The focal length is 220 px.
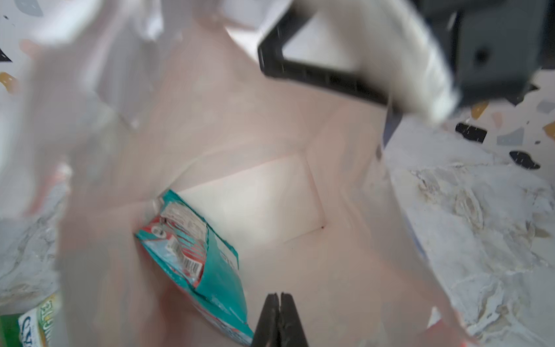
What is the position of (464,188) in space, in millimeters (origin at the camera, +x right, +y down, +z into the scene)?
(311, 24, 359)

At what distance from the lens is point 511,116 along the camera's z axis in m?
0.418

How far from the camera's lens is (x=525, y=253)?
28.7cm

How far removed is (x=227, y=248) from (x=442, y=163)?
397 mm

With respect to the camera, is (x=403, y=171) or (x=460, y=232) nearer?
(x=460, y=232)

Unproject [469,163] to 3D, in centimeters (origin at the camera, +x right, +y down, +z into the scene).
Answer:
(34.7, -1.7, 39.2)

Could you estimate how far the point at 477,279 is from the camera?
27.2cm

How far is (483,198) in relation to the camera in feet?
1.134

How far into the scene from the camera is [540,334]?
23.3cm

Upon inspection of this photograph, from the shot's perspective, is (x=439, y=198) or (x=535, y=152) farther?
(x=535, y=152)

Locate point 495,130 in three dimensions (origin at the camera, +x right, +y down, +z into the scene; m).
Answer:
(0.446, -0.081, 0.446)

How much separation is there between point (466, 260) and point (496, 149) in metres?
0.307

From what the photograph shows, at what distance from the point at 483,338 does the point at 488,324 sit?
0.018m

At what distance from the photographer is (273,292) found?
0.278 m

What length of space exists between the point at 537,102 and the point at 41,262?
2.803 feet

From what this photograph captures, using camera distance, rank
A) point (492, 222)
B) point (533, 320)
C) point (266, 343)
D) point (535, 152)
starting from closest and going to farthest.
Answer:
1. point (266, 343)
2. point (533, 320)
3. point (492, 222)
4. point (535, 152)

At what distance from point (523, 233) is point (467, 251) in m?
0.091

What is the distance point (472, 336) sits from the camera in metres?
0.236

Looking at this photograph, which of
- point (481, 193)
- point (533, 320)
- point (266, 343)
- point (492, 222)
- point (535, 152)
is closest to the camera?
point (266, 343)

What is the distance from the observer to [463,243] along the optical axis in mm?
303

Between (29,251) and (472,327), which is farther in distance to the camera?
(29,251)

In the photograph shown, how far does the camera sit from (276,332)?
7.0cm

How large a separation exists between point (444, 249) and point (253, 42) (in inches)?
13.70
